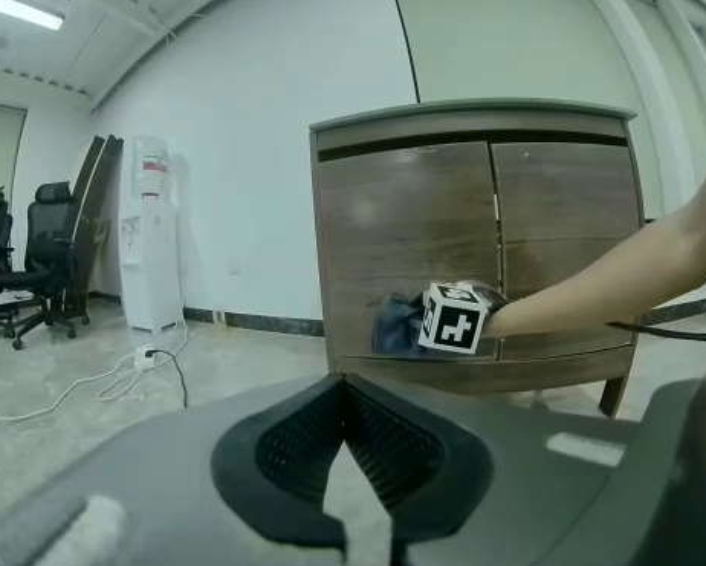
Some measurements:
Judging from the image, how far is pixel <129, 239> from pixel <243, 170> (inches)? Roughly 34.6 inches in a straight line.
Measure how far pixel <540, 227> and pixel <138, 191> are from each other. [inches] Looks like 75.9 inches.
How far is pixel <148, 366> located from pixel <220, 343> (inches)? My estimate is 14.6 inches.
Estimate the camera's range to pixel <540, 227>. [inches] The depth is 15.0 inches.
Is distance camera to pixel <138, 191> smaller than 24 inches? no
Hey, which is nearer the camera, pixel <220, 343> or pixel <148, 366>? Pixel <148, 366>, by the look of it.
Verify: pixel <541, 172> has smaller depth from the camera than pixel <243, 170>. yes
